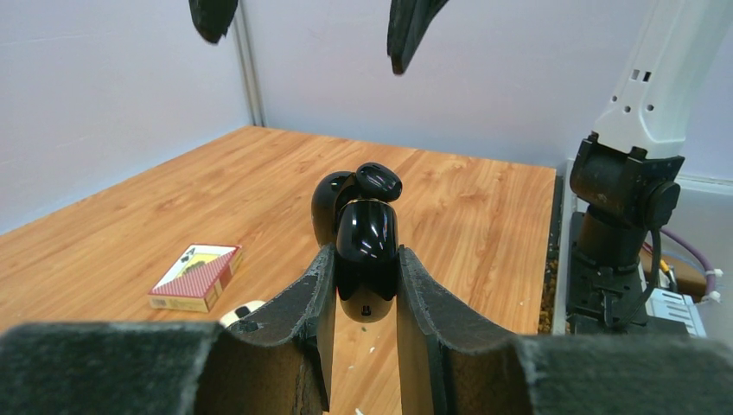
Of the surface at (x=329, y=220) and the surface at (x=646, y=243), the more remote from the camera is the surface at (x=646, y=243).
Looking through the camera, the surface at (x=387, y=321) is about 37.3 cm away.
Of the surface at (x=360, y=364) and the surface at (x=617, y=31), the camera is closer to the surface at (x=360, y=364).
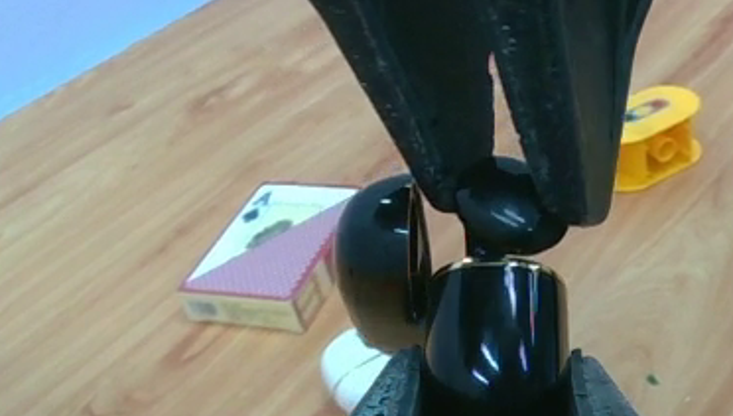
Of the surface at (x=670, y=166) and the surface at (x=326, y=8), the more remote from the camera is the surface at (x=670, y=166).
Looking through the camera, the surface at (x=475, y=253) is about 13.7 cm away.
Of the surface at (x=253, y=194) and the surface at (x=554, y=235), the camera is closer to the surface at (x=554, y=235).
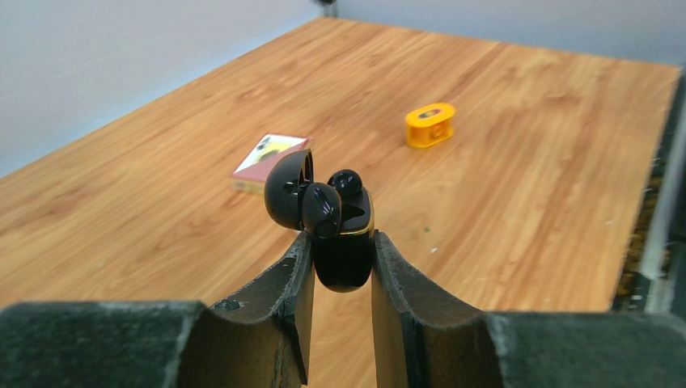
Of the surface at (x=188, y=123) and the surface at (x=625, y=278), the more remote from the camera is the surface at (x=188, y=123).
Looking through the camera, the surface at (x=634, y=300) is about 26.8 cm away.
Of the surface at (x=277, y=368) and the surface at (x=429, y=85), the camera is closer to the surface at (x=277, y=368).
